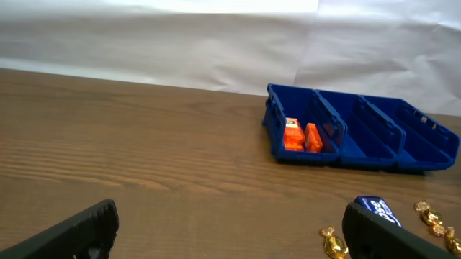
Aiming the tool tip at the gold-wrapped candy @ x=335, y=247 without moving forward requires 11.9 cm right and 16.5 cm down.
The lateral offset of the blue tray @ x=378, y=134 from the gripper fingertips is 25.9 cm right.
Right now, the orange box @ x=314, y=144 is 35.3 cm from the gripper tips.
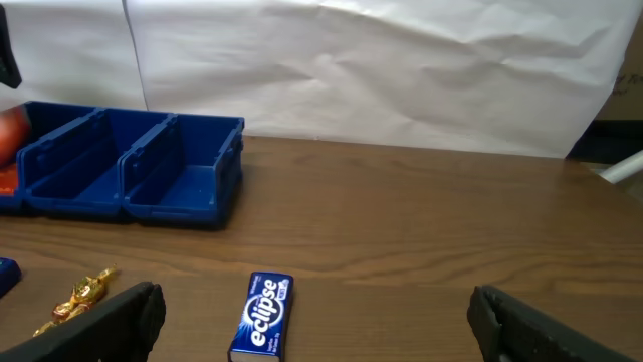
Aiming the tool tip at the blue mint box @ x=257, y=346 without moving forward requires 4.5 cm left and 13.6 cm down.
